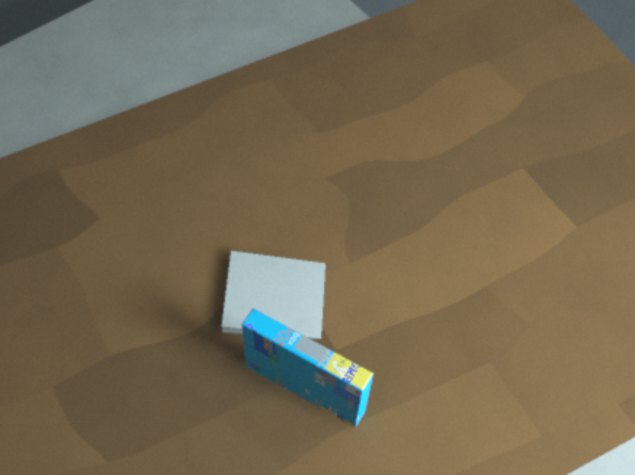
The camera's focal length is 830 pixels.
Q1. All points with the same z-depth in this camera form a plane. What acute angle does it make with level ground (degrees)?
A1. 32°.

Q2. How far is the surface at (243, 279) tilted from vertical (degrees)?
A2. 82°.

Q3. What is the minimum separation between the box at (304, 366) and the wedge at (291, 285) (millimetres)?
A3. 13 millimeters.

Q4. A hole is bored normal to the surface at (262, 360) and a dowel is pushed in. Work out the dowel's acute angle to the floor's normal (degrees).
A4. 90°.

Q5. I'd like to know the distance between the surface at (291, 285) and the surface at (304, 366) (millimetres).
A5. 101 millimeters.

